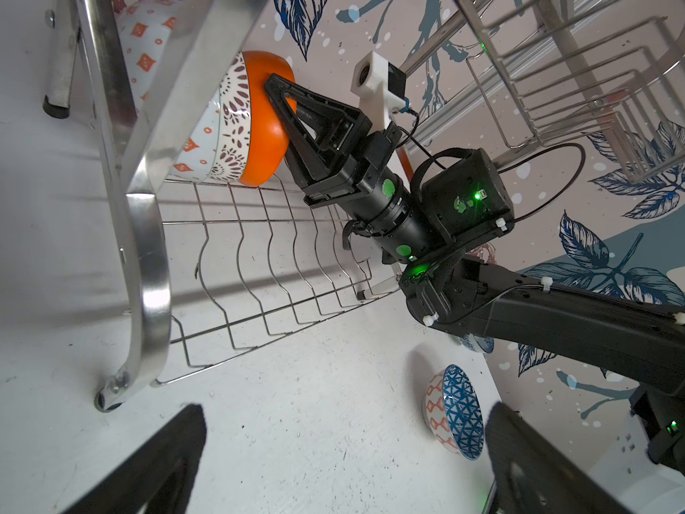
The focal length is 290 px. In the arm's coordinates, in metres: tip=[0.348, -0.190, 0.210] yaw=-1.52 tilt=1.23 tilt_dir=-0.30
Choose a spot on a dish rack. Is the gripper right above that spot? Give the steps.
Dish rack: at (318, 282)
Going straight down, the gripper lands at: (153, 449)
Offset right in the picture ≈ 0.137 m
Offset up in the picture ≈ 0.181 m
Picture right, in the arm's axes = (cos(yaw), sin(yaw)) = (cos(-1.52), sin(-1.52)) = (0.051, -0.999)
Picture up, in the arm's axes = (-sin(yaw), cos(yaw)) = (0.999, 0.051)
Move = offset right × picture right + offset up × picture up = 0.137 × (0.051, -0.999) + 0.181 × (0.999, 0.051) = (0.188, -0.128) m
Target = tip + move = (0.348, -0.190) + (0.188, -0.128) = (0.536, -0.318) m
Length of the move = √(0.188² + (-0.128)²) = 0.227 m
Lined up (within 0.02 m)? 0.227 ≥ 0.02, so no
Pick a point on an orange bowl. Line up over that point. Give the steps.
Orange bowl: at (269, 138)
Going straight down, the gripper lands at: (153, 449)
Offset right in the picture ≈ -0.019 m (as if seen from straight overhead; perspective puts the point's pixel right of the landing spot)
Offset up in the picture ≈ 0.189 m
Picture right, in the arm's axes = (cos(yaw), sin(yaw)) = (cos(-1.52), sin(-1.52)) = (0.051, -0.999)
Picture up, in the arm's axes = (-sin(yaw), cos(yaw)) = (0.999, 0.051)
Move = offset right × picture right + offset up × picture up = -0.019 × (0.051, -0.999) + 0.189 × (0.999, 0.051) = (0.188, 0.029) m
Target = tip + move = (0.348, -0.190) + (0.188, 0.029) = (0.536, -0.161) m
Length of the move = √(0.188² + 0.029²) = 0.190 m
Already lined up (within 0.02 m)? 0.190 ≥ 0.02, so no
